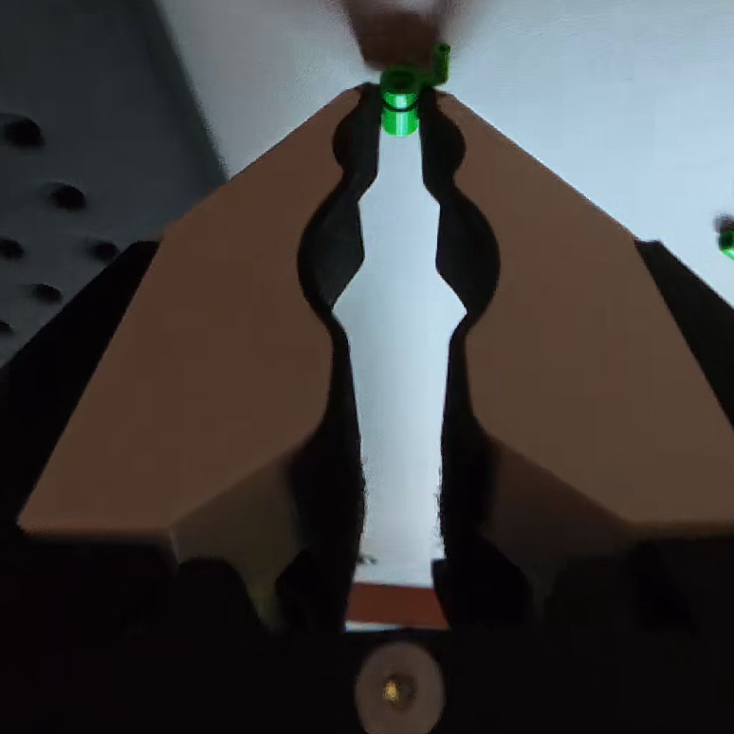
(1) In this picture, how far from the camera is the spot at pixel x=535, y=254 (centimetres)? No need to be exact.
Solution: 9 centimetres
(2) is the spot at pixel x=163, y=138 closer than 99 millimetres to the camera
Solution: no
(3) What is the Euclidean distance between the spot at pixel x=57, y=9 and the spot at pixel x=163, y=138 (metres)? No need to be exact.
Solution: 0.04 metres
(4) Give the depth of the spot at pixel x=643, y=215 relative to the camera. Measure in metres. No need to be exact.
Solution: 0.18 metres
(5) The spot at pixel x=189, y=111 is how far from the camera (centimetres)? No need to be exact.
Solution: 15 centimetres
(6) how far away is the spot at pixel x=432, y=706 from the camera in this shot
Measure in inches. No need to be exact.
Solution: 2 inches
